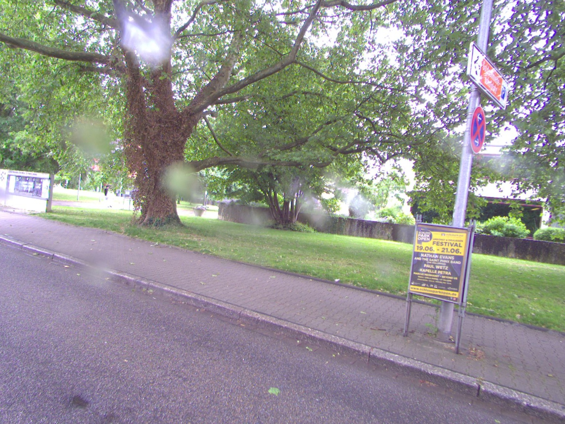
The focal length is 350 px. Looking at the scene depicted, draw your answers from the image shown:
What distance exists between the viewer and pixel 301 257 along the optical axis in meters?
10.0

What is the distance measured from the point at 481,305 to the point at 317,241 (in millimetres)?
11235

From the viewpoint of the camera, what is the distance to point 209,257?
9.29 meters

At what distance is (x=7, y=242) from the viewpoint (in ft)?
29.2

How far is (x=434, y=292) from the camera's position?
15.1 ft

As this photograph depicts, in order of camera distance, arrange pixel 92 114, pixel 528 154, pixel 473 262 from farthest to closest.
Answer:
pixel 92 114 → pixel 528 154 → pixel 473 262

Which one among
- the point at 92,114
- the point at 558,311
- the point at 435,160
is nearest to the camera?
the point at 558,311

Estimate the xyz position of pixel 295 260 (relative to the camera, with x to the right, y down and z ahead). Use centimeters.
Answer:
(34, 128, 943)

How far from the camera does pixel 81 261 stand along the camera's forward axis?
7.35 m

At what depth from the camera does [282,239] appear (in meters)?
16.6

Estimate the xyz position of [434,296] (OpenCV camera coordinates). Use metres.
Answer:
(1.96, 1.05, 4.56)

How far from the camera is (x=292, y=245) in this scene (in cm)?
1423

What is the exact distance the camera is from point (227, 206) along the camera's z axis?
30112 mm

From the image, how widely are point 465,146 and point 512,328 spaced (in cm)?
316

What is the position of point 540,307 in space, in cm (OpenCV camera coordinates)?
(502, 180, 694)

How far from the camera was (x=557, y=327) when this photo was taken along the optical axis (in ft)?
19.3

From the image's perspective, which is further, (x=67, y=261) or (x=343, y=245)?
(x=343, y=245)

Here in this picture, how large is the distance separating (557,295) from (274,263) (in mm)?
7271

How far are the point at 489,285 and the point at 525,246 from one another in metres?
16.3

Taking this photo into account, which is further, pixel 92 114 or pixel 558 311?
pixel 92 114

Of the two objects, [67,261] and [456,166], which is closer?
[67,261]

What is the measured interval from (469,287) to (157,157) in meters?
11.2

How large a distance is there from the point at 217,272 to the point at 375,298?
11.0ft
